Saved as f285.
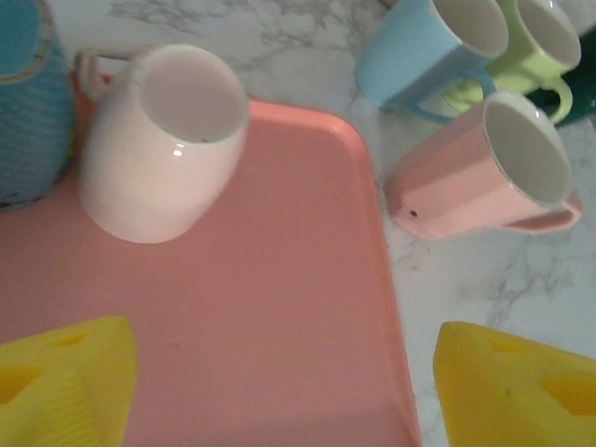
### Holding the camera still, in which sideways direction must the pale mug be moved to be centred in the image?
Left.

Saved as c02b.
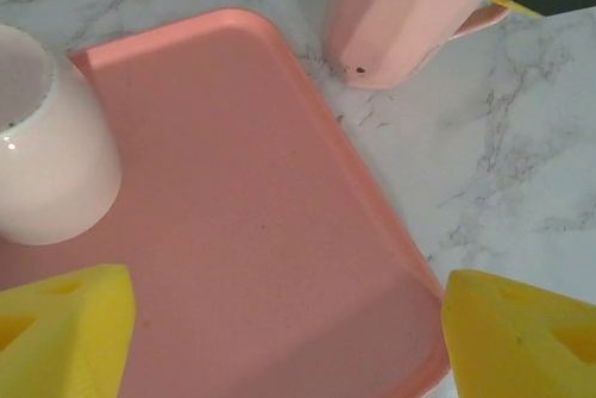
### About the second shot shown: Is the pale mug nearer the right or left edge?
Left.

